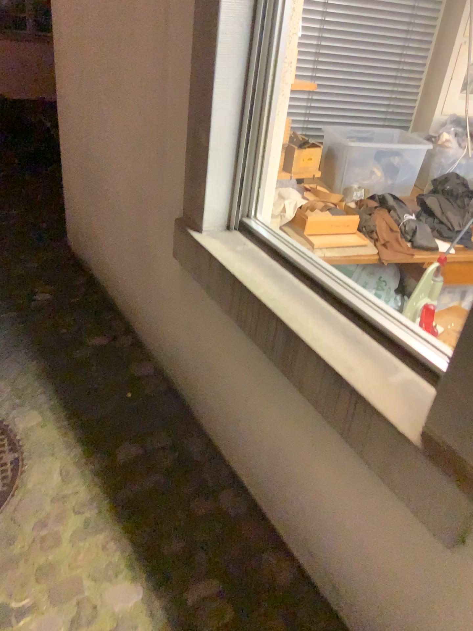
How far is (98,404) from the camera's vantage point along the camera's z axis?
1947 millimetres

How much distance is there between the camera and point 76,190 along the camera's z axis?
2824 mm

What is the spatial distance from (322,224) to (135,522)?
1381 mm

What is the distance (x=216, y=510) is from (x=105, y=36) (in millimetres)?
1895

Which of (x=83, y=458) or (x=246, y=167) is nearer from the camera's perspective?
(x=246, y=167)

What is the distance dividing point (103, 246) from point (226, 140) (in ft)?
4.31

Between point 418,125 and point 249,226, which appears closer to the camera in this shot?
point 249,226

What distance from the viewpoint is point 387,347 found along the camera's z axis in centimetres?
115

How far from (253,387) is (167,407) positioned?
2.03 feet

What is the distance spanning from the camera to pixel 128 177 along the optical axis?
82.8 inches

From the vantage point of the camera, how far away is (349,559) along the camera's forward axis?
117cm

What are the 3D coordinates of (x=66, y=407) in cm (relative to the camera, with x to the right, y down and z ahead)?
(-62, 36, 192)

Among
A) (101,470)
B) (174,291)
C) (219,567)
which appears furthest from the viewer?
(174,291)

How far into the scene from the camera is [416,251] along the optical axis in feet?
7.62

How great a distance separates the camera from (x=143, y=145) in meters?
1.91

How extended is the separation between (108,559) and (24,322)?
1382mm

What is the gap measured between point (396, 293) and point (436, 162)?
2.74 feet

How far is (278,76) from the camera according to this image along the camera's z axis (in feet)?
4.91

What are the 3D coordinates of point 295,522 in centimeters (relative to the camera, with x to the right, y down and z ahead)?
(16, 57, 138)

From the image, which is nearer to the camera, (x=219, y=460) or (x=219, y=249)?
(x=219, y=249)

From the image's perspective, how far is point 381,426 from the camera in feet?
3.23

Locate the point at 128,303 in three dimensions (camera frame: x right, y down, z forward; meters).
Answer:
(-0.50, -0.03, 2.42)

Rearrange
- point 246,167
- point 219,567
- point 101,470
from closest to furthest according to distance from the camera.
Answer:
point 219,567
point 246,167
point 101,470
